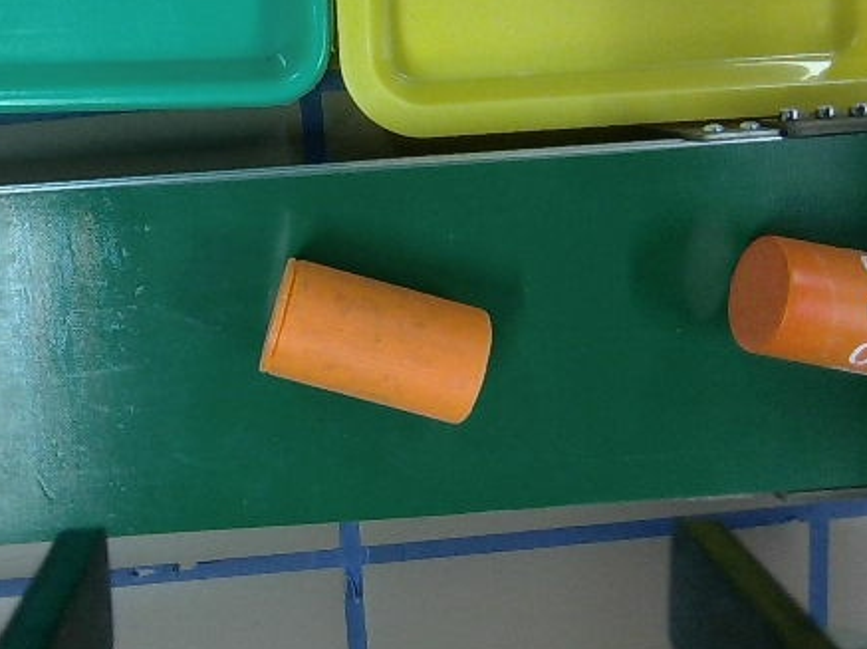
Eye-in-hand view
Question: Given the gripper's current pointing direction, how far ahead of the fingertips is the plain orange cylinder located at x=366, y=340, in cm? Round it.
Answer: 19 cm

